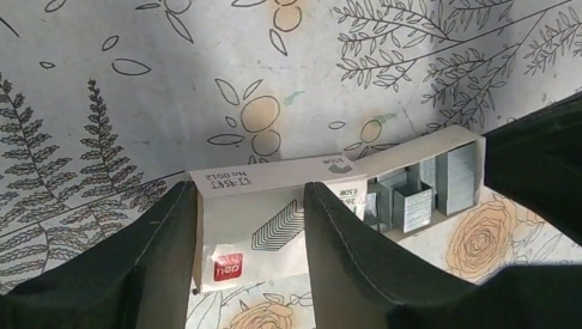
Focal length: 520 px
Next: point (293, 178) or point (537, 195), which is closer to the camera? Answer: point (293, 178)
Depth reading at point (484, 129) in inches? Digits only. Answer: 8.0
Tell me how far into the scene point (544, 126) sits, measured from the camera. Answer in inches. Digits only. Answer: 6.5
is the camera less than 5 in away from point (564, 138) Answer: no
What's the depth of point (50, 93) in this frame in inches? Digits only. Answer: 4.8
Point (564, 138) from point (544, 126), distance in inches? Digits only. Answer: 0.3
Is point (533, 154) nearer than 10 in to the camera or not? Answer: yes
